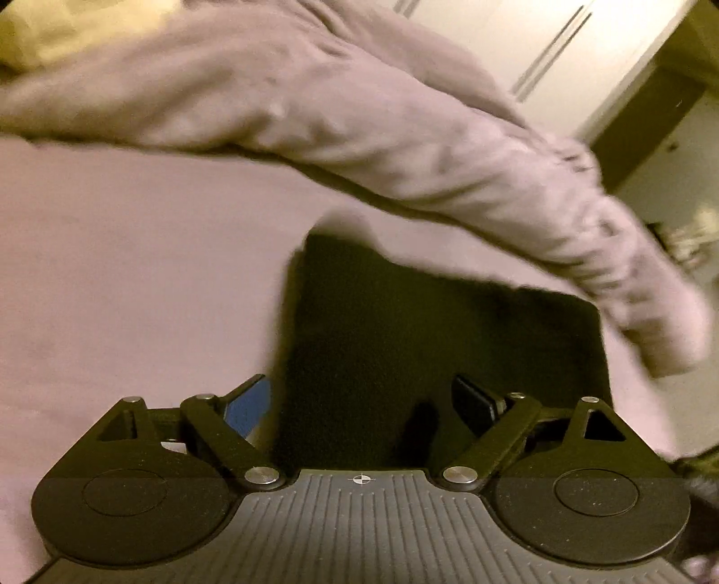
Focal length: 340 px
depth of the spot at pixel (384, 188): 390 millimeters
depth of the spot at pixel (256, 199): 299 millimeters
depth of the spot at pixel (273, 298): 247 millimeters
